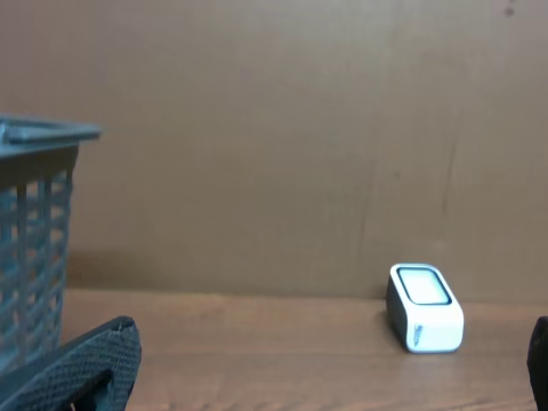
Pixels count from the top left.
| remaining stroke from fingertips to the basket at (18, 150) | 14.2 centimeters |
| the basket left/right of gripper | Left |
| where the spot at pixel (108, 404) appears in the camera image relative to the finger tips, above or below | Below |
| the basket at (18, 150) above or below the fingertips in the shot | Above |
